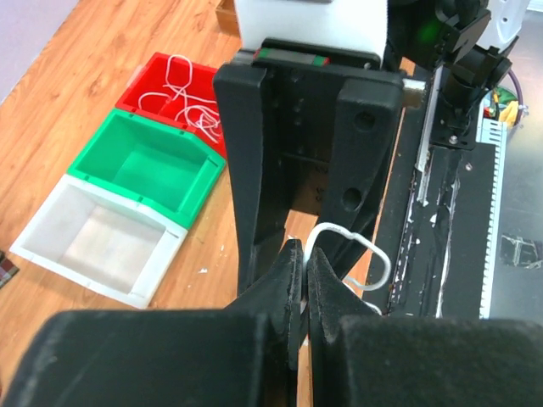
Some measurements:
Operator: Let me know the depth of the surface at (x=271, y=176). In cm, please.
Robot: 16.6 centimetres, roughly.
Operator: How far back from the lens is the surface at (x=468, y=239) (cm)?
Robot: It's 50.0 centimetres away.
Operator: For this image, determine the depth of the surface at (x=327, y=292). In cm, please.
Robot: Close to 9.3 centimetres.
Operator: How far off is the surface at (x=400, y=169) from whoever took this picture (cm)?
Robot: Close to 56.5 centimetres.
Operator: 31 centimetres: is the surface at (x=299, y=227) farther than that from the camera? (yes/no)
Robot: yes
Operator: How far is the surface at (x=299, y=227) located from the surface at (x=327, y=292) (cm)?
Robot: ~45.1 centimetres
